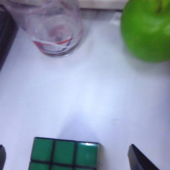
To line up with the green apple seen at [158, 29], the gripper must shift right.
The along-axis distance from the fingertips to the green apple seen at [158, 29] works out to 10.2 centimetres.
